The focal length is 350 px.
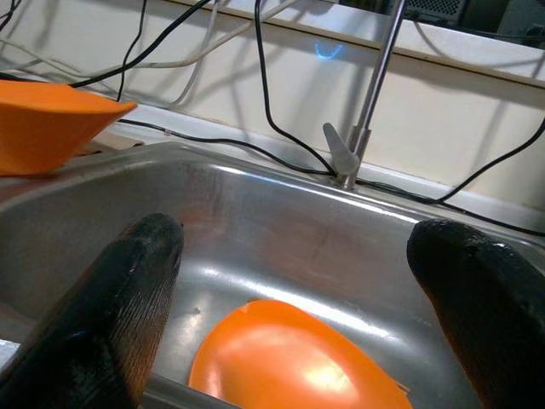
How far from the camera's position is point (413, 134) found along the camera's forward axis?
51.5 cm

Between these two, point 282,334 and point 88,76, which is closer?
point 282,334

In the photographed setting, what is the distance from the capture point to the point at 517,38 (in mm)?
456

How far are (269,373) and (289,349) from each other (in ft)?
0.141

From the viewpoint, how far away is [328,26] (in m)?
0.470

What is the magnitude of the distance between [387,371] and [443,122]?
1.173ft

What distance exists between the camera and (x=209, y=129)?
562mm

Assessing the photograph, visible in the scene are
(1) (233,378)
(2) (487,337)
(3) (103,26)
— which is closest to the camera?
(2) (487,337)

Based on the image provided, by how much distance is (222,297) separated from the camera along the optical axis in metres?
0.465

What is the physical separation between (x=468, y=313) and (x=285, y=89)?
0.498 meters

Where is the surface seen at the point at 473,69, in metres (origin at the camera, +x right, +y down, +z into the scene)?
(0.274, -0.177, 0.462)

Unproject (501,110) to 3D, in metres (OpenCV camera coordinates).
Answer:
(0.330, -0.127, 0.485)

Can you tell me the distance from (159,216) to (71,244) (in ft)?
0.844

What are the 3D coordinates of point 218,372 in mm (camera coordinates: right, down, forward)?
(-55, 174, 338)

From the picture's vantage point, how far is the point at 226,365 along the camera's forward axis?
13.72 inches

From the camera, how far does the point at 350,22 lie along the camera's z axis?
1.522 ft

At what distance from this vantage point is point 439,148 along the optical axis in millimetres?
514

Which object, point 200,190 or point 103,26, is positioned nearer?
point 200,190

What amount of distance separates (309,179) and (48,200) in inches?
12.45

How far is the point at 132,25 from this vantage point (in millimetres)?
546

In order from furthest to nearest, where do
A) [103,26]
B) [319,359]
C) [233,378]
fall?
[103,26] → [319,359] → [233,378]

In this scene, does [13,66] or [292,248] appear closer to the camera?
[292,248]

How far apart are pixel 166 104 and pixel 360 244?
1.279 feet
